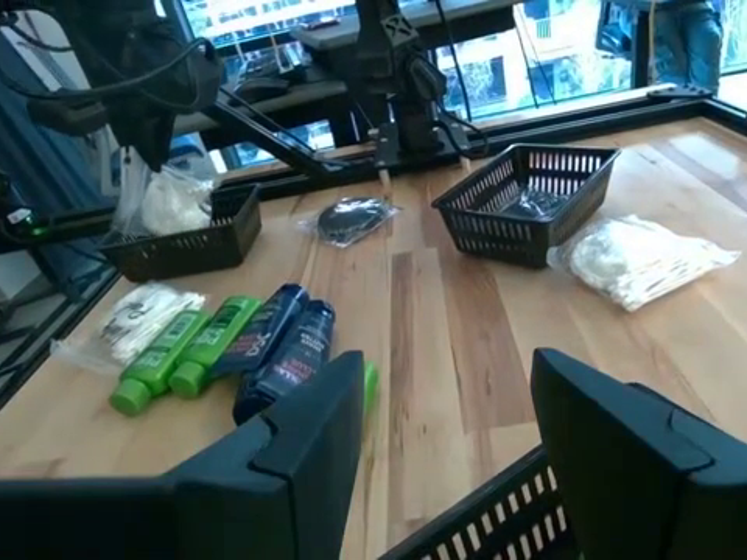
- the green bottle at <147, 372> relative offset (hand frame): 19.8 centimeters left / 13.3 centimeters down / 21.7 centimeters forward
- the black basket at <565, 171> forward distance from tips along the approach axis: 40.9 centimeters
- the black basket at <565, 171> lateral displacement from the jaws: 14.4 centimeters right
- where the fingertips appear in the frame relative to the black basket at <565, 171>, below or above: Below
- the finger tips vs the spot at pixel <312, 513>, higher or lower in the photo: Higher
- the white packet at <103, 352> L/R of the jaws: Left
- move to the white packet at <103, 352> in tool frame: 26.8 centimeters left / 15.0 centimeters down / 27.8 centimeters forward
